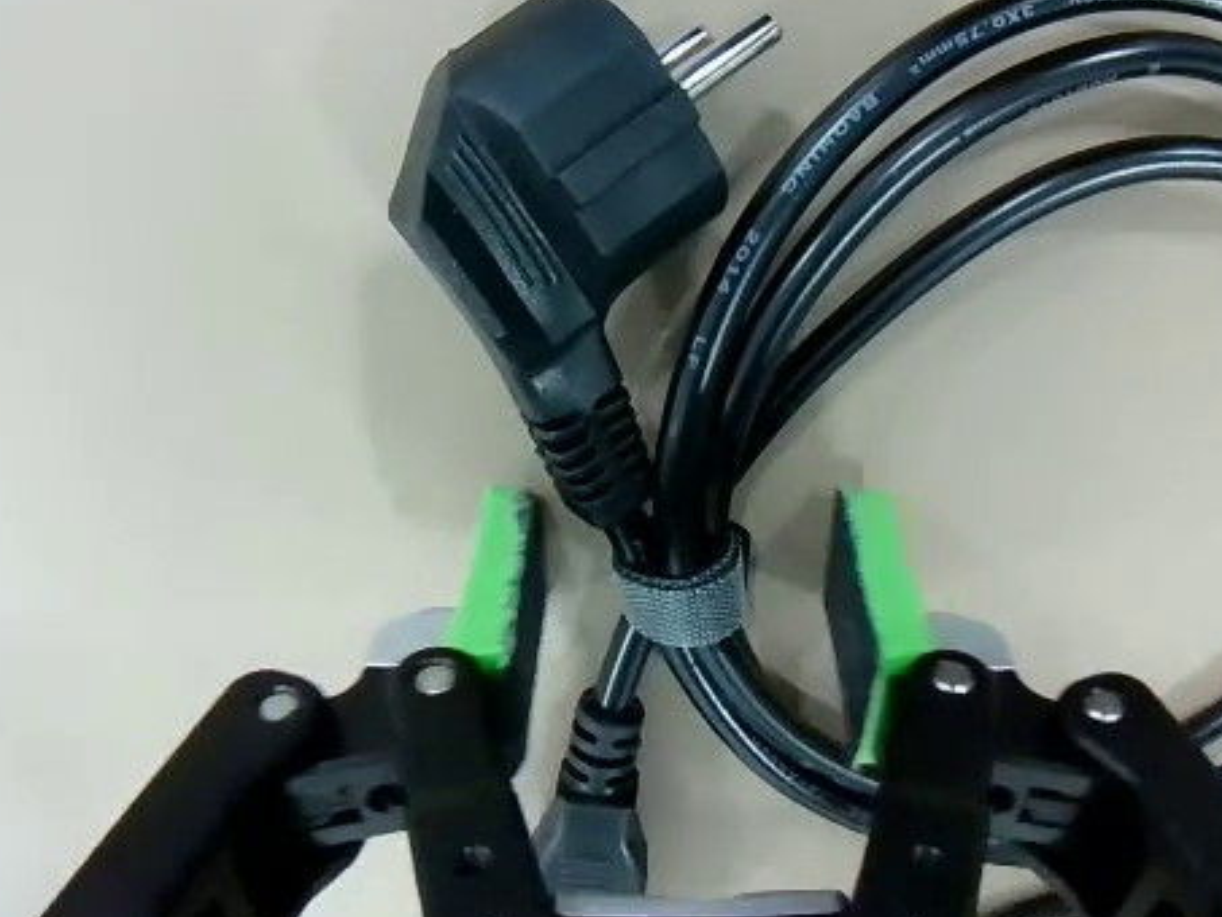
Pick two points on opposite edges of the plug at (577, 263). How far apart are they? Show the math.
Physical span ~ 3.5 cm
Endpoints: (472, 330), (723, 173)
Span in the image = sqrt((723 - 472)**2 + (330 - 173)**2) = 296 px
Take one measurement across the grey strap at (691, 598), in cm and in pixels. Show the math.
Physical span ~ 1.8 cm
Endpoints: (624, 614), (744, 586)
Span in the image = sqrt((744 - 624)**2 + (614 - 586)**2) = 123 px
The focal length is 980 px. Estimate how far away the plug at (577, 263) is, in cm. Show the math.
Depth = focal length * physical span / span in the image = 980 * 3.5 / 296 = 11.6 cm
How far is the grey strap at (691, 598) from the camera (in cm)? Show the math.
Depth = focal length * physical span / span in the image = 980 * 1.8 / 123 = 14.3 cm
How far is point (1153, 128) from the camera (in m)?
0.134
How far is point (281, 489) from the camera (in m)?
0.154
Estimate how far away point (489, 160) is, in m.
0.107
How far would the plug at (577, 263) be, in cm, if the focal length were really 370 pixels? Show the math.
Depth = focal length * physical span / span in the image = 370 * 3.5 / 296 = 4.4 cm
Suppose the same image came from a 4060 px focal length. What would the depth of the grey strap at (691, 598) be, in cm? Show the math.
Depth = focal length * physical span / span in the image = 4060 * 1.8 / 123 = 59.4 cm
